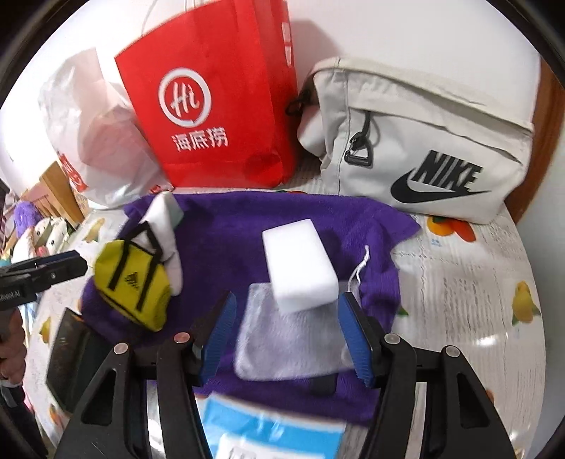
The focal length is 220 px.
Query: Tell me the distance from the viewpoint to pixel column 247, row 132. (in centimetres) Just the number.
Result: 24.0
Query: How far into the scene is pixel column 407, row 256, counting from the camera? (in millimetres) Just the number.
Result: 220
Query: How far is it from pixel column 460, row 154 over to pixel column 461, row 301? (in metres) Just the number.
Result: 0.164
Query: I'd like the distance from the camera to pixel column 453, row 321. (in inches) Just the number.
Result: 6.5
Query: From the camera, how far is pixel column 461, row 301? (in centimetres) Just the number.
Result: 17.5
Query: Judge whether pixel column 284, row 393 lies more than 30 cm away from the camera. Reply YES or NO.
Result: NO
